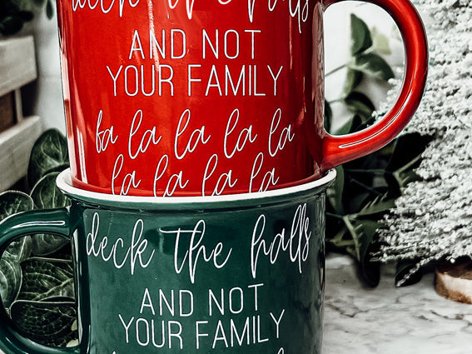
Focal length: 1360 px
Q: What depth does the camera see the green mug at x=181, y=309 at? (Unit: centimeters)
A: 45.2 centimeters
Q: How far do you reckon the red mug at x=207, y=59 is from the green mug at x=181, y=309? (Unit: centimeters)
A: 8.3 centimeters
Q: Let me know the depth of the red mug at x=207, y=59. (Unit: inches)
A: 17.1 inches
